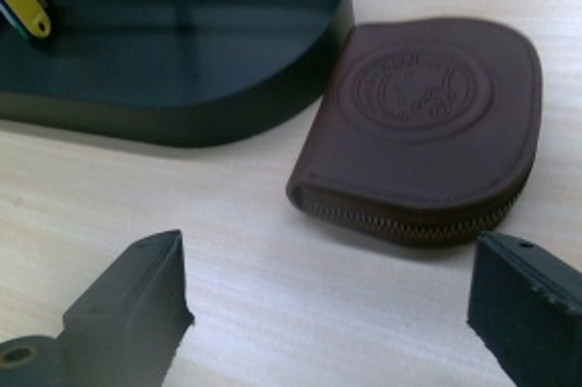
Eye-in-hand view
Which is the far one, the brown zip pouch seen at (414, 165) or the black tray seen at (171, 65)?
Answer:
black tray
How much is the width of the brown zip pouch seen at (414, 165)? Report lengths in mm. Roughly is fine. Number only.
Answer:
85
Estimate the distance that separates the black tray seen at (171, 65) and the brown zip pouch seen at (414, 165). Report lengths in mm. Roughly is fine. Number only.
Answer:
175
